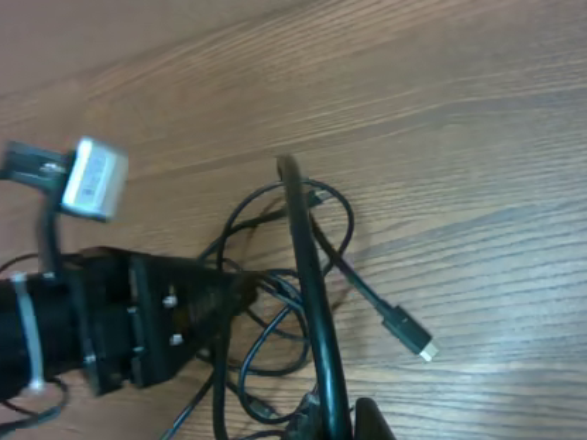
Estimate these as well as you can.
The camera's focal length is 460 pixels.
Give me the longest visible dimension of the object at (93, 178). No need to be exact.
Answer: 40 millimeters.
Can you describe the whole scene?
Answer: A tangle of thin black cables lies on a brown wood-grain surface, with a small metal-tipped connector resting to the right of the tangle. A blurry black mechanical device with a pale, shiny block near its top reaches in from the left. A dark, narrow shape also rises from the bottom edge in front of the cables.
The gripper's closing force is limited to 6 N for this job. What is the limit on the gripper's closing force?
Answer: The closing force is limited to 6 N.
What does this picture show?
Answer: It shows black robotic hardware close to a tangled bunch of black cables on a wood-grain surface.
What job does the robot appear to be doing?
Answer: Handling or untangling black cables
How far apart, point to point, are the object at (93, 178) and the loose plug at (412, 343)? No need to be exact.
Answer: 251 millimeters.
